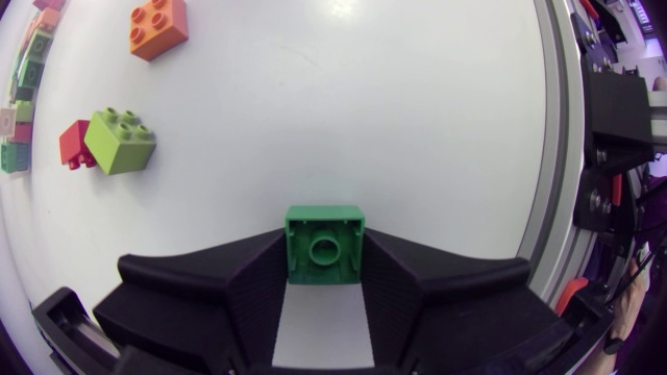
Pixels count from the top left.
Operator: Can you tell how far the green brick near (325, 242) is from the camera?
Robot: Around 9.8 cm.
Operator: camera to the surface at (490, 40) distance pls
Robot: Its depth is about 10.7 cm.
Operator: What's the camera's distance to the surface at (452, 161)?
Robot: Approximately 11.4 cm.
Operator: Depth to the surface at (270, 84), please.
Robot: That's 10.8 cm.
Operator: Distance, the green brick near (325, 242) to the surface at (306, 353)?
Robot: Around 9.8 cm, point to point.
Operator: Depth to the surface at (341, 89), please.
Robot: That's 10.9 cm.
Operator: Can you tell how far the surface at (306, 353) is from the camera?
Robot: About 12.4 cm.
